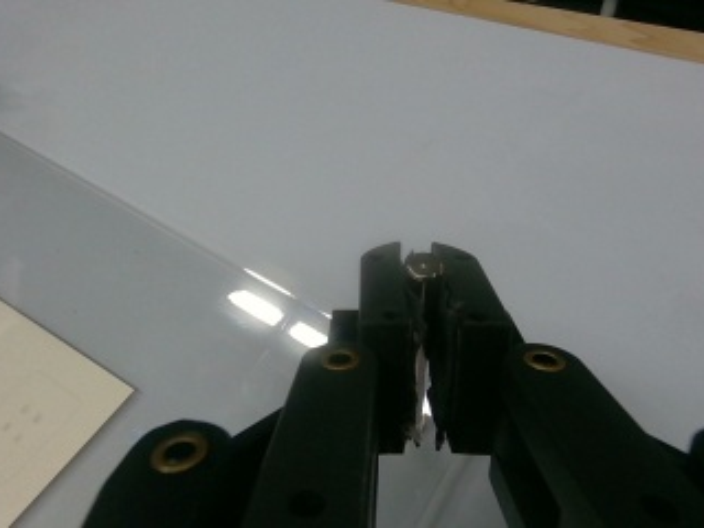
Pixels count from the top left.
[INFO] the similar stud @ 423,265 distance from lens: 9.7cm.
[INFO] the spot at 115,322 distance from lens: 16.6cm.
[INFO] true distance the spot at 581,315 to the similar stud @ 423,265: 8.2cm.
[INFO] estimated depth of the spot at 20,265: 18.8cm.
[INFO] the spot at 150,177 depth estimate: 21.7cm.
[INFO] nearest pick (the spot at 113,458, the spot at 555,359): The spot at 555,359.
